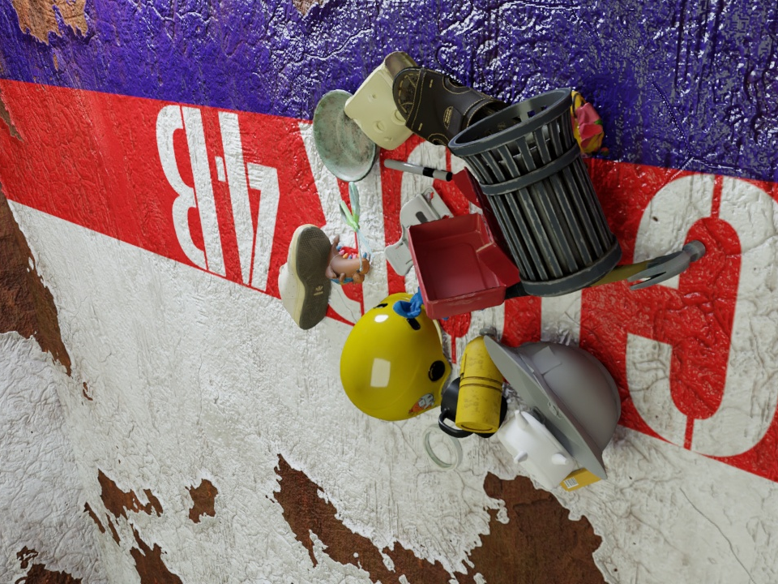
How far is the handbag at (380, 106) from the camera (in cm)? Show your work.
Opposite edges: (416, 64), (358, 126)
Real size: about 13.4 cm
Apparent size = sqrt((416 - 358)^2 + (126 - 64)^2) = 85 px
Focal length: about 740 px
Distance = focal length * real size / apparent size = 740 * 13.4 / 85 = 116.7 cm
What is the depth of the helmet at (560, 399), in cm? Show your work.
Opposite edges: (484, 337), (606, 477)
Real size: about 27.5 cm
Apparent size = sqrt((606 - 484)^2 + (477 - 337)^2) = 186 px
Distance = focal length * real size / apparent size = 740 * 27.5 / 186 = 109.4 cm
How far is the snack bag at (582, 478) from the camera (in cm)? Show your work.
Opposite edges: (560, 486), (593, 473)
Real size: about 5.6 cm
Apparent size = sqrt((593 - 560)^2 + (486 - 473)^2) = 35 px
Distance = focal length * real size / apparent size = 740 * 5.6 / 35 = 118.4 cm
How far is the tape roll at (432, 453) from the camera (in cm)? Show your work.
Opposite edges: (424, 432), (460, 464)
Real size: about 9.4 cm
Apparent size = sqrt((460 - 424)^2 + (464 - 432)^2) = 48 px
Distance = focal length * real size / apparent size = 740 * 9.4 / 48 = 144.9 cm
